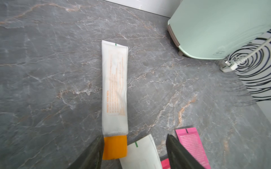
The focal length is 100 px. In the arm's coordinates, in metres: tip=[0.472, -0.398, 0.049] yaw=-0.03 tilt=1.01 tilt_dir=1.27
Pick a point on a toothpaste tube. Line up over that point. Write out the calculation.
Toothpaste tube: at (114, 87)
Where the gripper would land: (129, 139)
Offset right in the picture ≈ -0.023 m
Offset up in the picture ≈ 0.058 m
Picture right, in the arm's axes = (cos(yaw), sin(yaw)) = (cos(-0.03), sin(-0.03)) = (1.000, -0.030)
Picture up, in the arm's axes = (-sin(yaw), cos(yaw)) = (0.030, 1.000)
Move = offset right × picture right + offset up × picture up = -0.023 × (1.000, -0.030) + 0.058 × (0.030, 1.000) = (-0.021, 0.059) m
Target = tip + move = (0.472, -0.398) + (-0.021, 0.059) = (0.451, -0.339) m
Distance to move = √((-0.021)² + 0.059²) = 0.063 m
Lined up already (within 0.02 m)? 0.063 ≥ 0.02, so no
